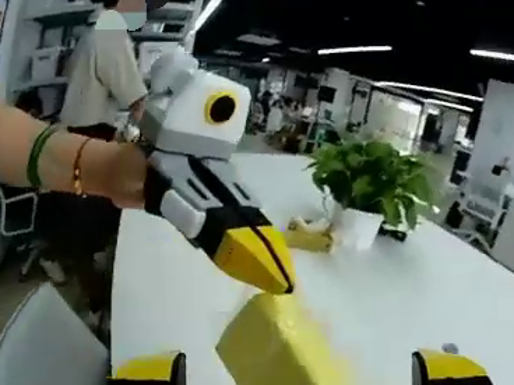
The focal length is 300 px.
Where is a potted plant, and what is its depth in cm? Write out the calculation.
Pixel: (377, 183)
Endpoints: (355, 141), (391, 226)
Span in the image = √((391 − 355)² + (226 − 141)²) = 92 px
Physical span ≈ 25.3 cm
Distance from the camera = focal length × physical span ÷ span in the image = 300 × 25.3 ÷ 92 = 82.5 cm
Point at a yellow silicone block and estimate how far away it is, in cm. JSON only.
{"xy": [273, 349], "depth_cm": 17.0}
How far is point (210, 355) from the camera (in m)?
0.444
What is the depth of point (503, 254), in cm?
257.4
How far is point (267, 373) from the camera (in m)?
0.172
